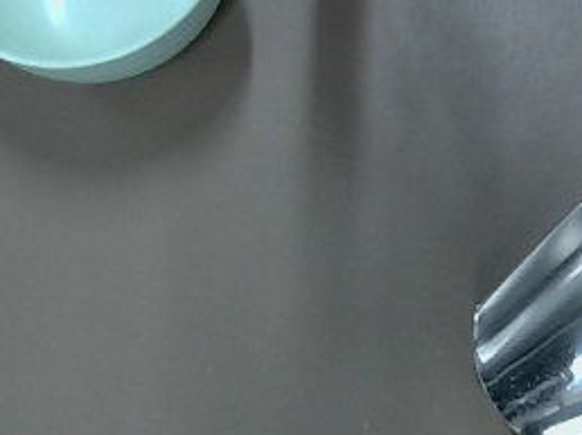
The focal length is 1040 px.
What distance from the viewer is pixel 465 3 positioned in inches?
18.99

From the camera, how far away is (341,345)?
445 mm

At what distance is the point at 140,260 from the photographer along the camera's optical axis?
47.5 cm

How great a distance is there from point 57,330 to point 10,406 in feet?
0.124

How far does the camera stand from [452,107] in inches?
18.42

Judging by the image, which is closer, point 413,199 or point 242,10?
point 413,199

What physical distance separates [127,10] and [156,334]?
0.512 feet

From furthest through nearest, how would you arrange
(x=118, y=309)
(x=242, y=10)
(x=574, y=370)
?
(x=242, y=10) → (x=118, y=309) → (x=574, y=370)

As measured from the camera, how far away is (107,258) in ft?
1.569

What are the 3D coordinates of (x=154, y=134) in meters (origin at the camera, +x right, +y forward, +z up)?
(-0.061, 0.492, 0.038)

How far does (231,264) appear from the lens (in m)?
0.466

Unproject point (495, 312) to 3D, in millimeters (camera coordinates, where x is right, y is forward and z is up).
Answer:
(84, 421, -39)

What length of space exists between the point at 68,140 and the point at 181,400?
13.4 cm

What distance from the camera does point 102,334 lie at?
468mm

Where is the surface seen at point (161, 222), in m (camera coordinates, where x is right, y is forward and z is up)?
(-0.057, 0.478, -0.002)

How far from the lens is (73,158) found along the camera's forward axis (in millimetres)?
497

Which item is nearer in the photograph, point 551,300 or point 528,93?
point 551,300

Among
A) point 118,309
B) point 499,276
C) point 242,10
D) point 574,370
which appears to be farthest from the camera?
point 242,10

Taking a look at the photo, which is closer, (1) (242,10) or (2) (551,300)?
(2) (551,300)

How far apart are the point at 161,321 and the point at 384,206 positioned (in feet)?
0.359

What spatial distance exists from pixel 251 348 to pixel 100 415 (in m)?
0.070

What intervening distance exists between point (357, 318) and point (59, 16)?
0.667ft

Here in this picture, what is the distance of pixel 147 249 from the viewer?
0.476 meters
